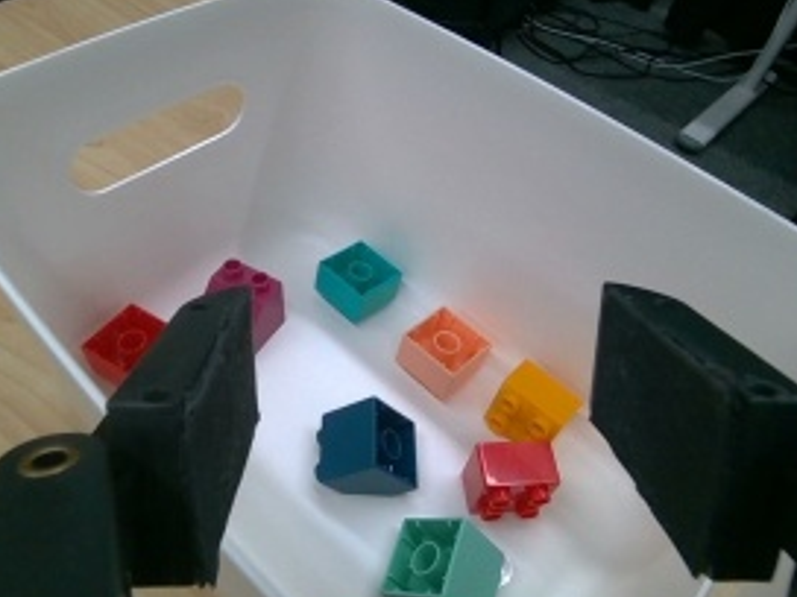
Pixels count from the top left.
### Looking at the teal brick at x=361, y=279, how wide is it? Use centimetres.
3.7 cm

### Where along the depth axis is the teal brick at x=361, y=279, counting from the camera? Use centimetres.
32.0 cm

